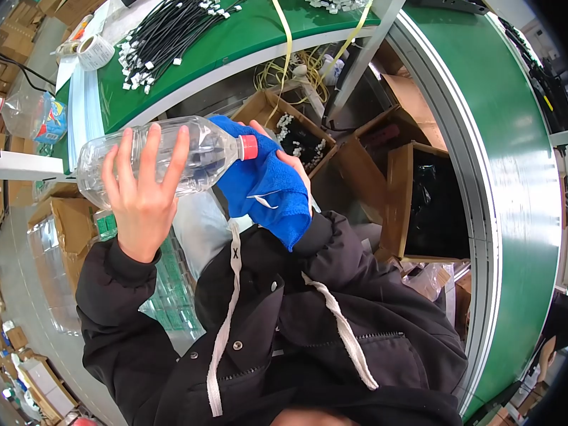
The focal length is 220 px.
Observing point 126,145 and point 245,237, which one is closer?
point 126,145

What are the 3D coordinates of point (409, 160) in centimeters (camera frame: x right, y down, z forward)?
(35.3, -14.2, 52.2)

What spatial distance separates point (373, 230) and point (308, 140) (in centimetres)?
55.6

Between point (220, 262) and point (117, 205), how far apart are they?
0.300 metres

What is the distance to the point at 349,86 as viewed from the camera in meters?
0.571

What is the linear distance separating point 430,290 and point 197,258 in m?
1.007

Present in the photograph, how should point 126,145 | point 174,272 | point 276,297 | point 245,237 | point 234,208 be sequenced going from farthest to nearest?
point 174,272
point 245,237
point 234,208
point 276,297
point 126,145

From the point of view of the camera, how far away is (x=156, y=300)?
2.516 feet

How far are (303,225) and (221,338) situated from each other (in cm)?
17.1

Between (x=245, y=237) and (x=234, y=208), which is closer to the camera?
(x=234, y=208)

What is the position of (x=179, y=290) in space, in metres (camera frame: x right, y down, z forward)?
(-0.416, 0.315, 0.769)

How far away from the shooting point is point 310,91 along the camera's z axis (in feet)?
3.085

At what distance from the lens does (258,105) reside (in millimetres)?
953

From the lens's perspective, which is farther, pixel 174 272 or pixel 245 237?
pixel 174 272

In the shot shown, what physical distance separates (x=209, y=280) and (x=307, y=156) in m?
0.708

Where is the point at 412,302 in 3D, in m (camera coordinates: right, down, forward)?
(0.187, 0.126, 0.253)

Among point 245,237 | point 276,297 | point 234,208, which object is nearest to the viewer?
point 276,297

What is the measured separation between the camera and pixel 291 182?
0.243 m

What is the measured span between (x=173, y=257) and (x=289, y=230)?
26.54 inches

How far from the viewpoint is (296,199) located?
0.246 m

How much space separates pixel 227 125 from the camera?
25.8 cm

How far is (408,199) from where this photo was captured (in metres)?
0.531

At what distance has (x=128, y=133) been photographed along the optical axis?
0.173m
